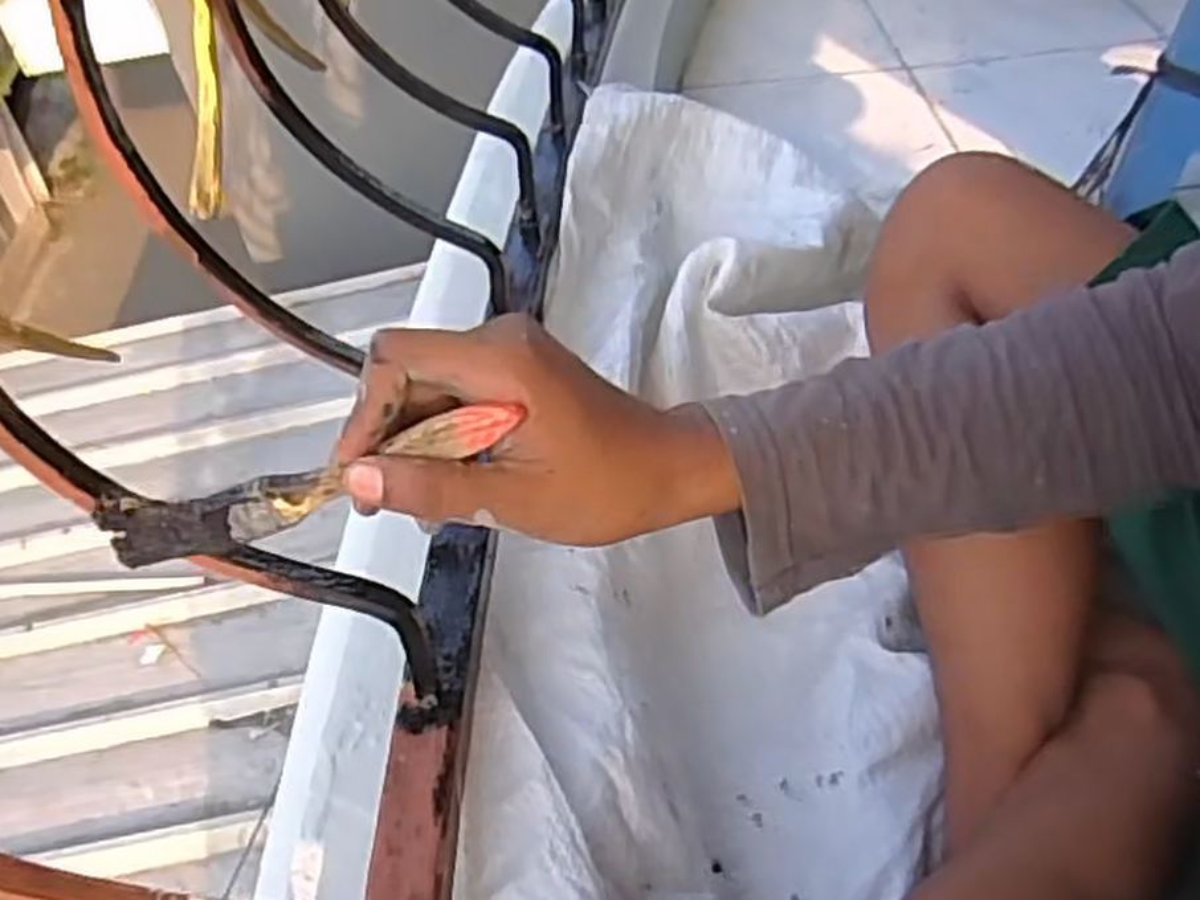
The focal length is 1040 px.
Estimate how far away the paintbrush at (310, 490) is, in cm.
36.6
